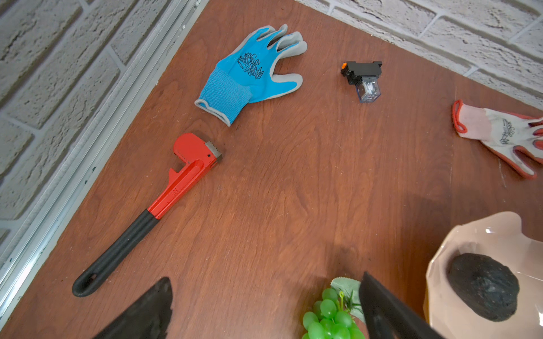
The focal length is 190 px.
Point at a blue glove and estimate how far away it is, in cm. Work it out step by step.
Position in the image: (242, 82)
Edge pixels: (195, 103), (306, 43)
Size in pixels = sqrt((306 - 195)^2 + (103 - 43)^2) = 126 px
Real size: about 22.1 cm
Depth = focal length * real size / size in pixels = 190 * 22.1 / 126 = 33.3 cm
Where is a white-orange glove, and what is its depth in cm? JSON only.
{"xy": [476, 127], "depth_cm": 36.2}
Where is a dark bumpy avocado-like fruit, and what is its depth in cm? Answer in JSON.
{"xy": [483, 281], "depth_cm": 22.8}
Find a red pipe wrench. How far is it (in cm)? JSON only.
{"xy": [198, 153], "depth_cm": 26.4}
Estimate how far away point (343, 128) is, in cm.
33.3
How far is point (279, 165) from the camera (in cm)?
29.8
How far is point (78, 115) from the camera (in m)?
0.290
